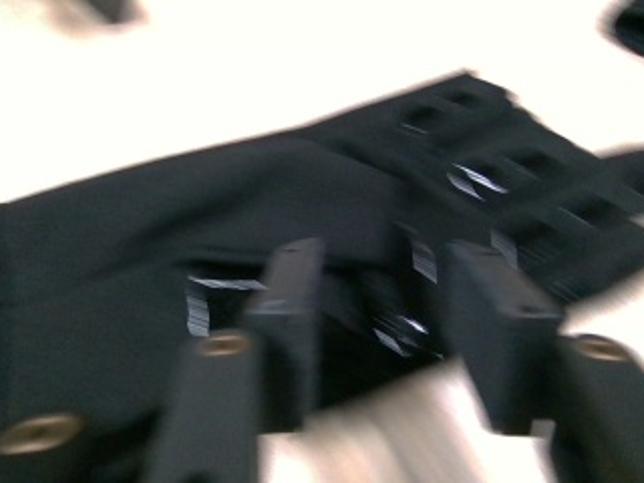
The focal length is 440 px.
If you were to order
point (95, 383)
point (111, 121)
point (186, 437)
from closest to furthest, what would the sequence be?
point (186, 437), point (95, 383), point (111, 121)

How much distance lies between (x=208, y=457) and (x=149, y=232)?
0.088 m

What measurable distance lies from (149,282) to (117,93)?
0.352ft

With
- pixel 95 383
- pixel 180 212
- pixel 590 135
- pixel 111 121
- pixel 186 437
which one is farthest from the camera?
pixel 111 121

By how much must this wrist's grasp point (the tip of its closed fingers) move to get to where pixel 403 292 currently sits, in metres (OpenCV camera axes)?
(0.007, 0.006, -0.003)

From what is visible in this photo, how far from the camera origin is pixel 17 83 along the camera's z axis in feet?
0.635

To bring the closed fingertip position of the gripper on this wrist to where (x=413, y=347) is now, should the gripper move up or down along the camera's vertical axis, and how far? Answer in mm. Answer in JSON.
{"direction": "down", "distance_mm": 18}

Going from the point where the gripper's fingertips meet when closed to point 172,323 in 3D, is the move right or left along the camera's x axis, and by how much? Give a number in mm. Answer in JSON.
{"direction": "left", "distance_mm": 51}

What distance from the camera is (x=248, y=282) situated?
0.383ft

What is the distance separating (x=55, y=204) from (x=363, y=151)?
9.8 cm

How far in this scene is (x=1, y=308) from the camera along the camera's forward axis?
4.69 inches

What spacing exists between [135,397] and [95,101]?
13.7 centimetres

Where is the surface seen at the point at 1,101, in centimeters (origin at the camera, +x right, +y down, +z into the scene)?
(-13.5, -5.9, 19.0)

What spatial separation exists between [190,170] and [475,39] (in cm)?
13.2

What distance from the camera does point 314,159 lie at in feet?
0.450

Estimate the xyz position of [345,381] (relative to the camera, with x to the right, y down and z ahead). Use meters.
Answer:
(0.006, 0.033, 0.103)

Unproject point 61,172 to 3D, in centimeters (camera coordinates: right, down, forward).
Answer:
(-9.9, -2.6, 17.0)

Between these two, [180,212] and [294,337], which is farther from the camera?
[180,212]

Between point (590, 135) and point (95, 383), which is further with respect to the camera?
point (590, 135)

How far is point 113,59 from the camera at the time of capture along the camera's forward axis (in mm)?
195

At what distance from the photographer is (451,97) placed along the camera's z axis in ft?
0.522

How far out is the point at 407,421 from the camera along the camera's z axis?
4.80 inches

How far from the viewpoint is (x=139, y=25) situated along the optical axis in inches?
8.02

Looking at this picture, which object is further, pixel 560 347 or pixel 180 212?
pixel 180 212

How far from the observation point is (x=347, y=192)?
129 mm

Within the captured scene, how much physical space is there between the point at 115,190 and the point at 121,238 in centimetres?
2.2

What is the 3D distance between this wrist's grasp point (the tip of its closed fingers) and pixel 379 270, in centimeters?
0.2
